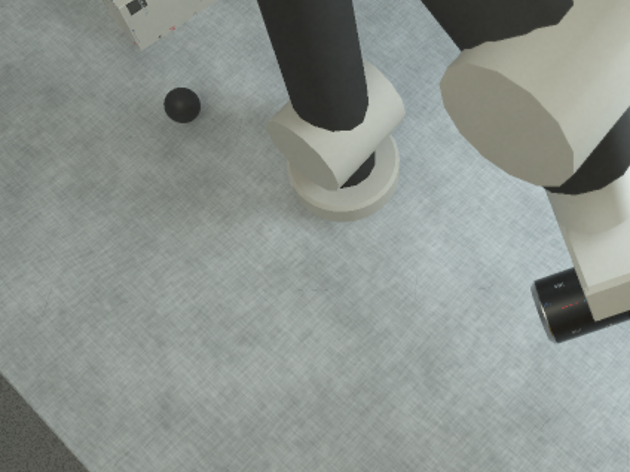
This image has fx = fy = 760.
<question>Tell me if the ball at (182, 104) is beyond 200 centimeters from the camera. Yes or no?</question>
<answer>no</answer>
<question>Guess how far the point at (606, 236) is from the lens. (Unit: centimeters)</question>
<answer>47.7 centimeters</answer>
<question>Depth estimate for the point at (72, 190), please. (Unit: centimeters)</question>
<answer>86.5 centimeters</answer>
